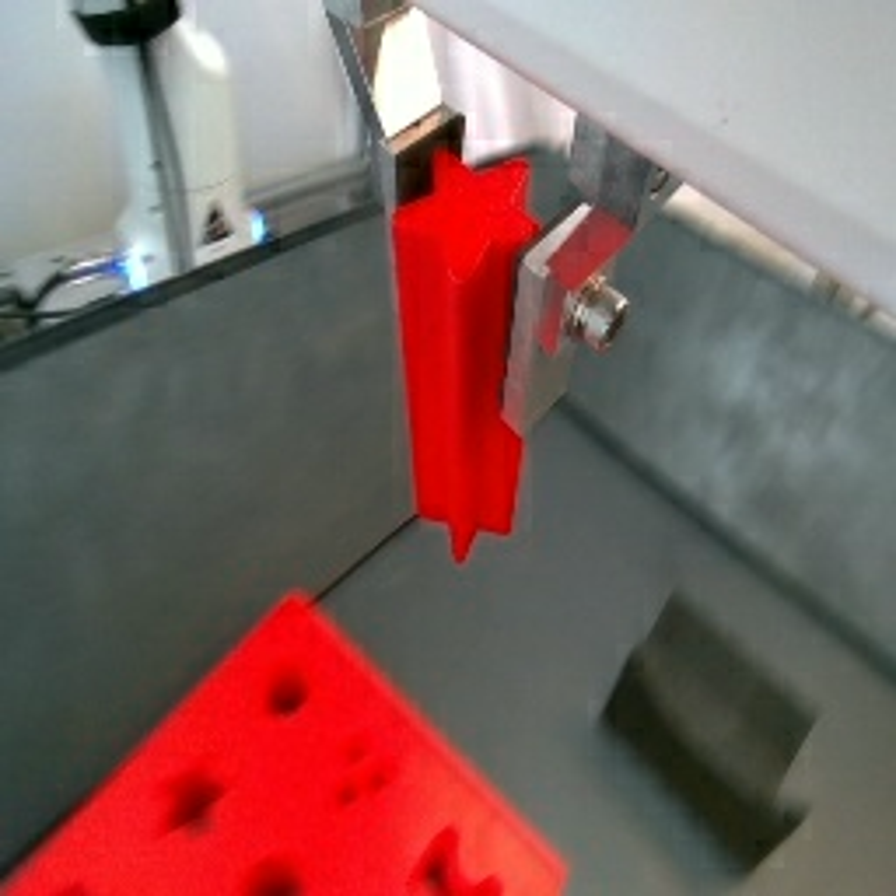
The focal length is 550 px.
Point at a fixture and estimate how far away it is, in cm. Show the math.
Location: (722, 719)
Opposite edges: (663, 783), (770, 677)
Apparent span = √((770 - 663)² + (783 - 677)²) = 151 px
True span ≈ 11.1 cm
Distance from the camera = focal length × true span / apparent span = 550 × 11.1 / 151 = 40.4 cm
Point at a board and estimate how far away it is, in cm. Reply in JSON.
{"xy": [299, 778], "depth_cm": 33.0}
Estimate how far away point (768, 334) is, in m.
0.560
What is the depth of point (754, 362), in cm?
56.2
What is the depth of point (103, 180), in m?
0.826
